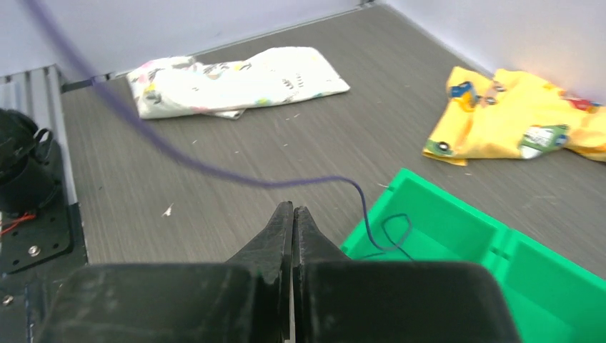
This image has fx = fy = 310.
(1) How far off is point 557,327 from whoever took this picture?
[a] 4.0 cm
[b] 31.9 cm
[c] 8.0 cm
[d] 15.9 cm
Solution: b
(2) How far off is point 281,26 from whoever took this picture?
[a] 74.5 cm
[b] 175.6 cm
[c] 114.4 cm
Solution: a
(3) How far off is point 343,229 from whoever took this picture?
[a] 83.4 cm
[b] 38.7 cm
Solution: b
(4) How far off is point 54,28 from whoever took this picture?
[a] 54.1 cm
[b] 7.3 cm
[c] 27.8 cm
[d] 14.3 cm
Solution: a
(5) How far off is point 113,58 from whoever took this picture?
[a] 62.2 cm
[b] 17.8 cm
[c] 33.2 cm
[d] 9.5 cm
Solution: a
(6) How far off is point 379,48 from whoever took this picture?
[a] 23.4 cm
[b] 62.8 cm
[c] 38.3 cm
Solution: b
